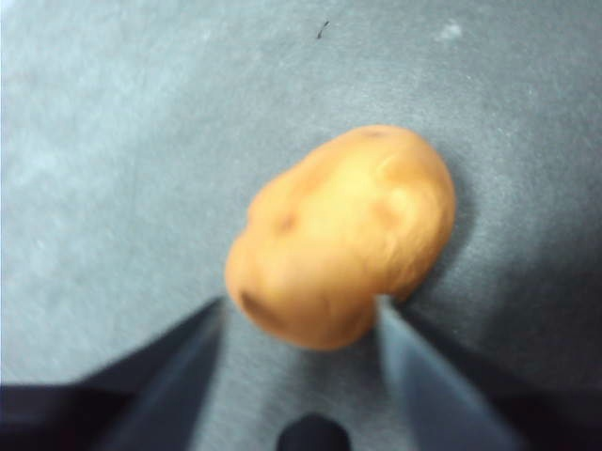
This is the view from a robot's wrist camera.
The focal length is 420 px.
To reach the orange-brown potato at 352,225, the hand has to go right.
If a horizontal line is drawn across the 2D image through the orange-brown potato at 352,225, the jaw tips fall below it.
